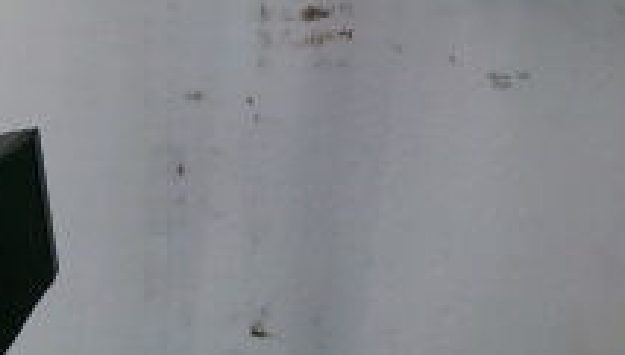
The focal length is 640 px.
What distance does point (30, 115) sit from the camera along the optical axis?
0.271 m

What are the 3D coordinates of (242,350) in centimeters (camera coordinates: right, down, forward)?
(-3.0, 7.3, 27.3)

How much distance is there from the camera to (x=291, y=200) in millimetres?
267

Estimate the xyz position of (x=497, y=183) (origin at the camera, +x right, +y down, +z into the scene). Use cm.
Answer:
(7.5, 0.2, 26.2)

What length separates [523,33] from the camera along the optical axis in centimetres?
25.6

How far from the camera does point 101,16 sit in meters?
0.265

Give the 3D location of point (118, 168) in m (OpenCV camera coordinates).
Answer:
(-0.083, -0.004, 0.270)

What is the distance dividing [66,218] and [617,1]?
0.806 ft

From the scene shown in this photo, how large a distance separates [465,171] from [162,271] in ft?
0.437

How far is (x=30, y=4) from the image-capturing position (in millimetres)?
266

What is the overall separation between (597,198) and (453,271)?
65mm

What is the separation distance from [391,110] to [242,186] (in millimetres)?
70

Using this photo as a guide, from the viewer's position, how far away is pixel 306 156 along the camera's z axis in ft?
0.869

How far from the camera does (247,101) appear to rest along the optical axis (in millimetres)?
264

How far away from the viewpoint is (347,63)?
26.1cm

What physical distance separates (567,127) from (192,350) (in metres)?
0.181

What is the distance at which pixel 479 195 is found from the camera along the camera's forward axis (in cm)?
26.3

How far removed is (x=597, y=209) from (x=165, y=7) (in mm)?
196
